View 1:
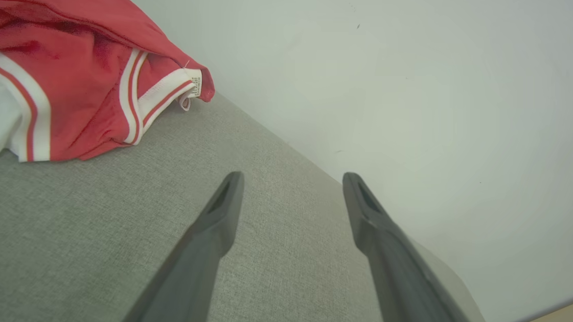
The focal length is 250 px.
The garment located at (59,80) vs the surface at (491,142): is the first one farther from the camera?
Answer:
No.
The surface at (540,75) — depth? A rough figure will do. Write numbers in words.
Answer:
Fifty-six centimetres.
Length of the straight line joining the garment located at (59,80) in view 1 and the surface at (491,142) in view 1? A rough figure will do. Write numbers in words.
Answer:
Eighty-five centimetres.
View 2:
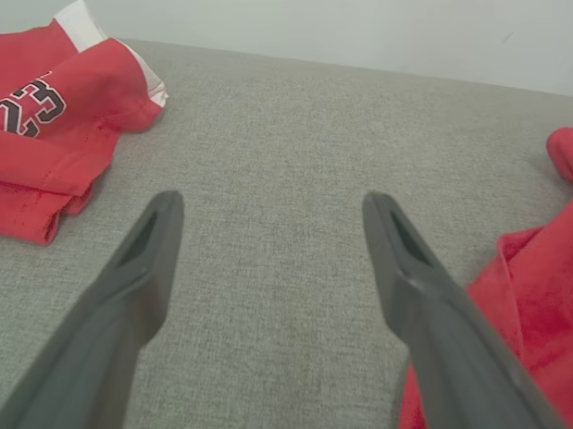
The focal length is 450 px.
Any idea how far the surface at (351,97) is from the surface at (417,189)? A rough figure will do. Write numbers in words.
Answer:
Twelve centimetres.
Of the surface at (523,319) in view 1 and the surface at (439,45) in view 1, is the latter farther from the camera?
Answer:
No.
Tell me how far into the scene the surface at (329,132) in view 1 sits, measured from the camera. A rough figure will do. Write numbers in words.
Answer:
Sixty-four centimetres.
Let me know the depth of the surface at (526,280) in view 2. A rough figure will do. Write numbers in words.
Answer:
Twenty centimetres.
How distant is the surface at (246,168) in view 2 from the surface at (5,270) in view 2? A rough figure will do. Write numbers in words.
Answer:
Fourteen centimetres.
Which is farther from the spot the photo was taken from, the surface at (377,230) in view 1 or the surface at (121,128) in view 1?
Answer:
The surface at (121,128) in view 1.
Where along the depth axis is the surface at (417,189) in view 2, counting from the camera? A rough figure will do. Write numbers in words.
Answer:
Twenty-six centimetres.
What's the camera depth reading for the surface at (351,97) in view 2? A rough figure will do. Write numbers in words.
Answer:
Thirty-six centimetres.
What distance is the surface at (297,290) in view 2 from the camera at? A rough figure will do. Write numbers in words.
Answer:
Twenty centimetres.
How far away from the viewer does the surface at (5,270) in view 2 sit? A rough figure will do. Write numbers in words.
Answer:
Twenty centimetres.
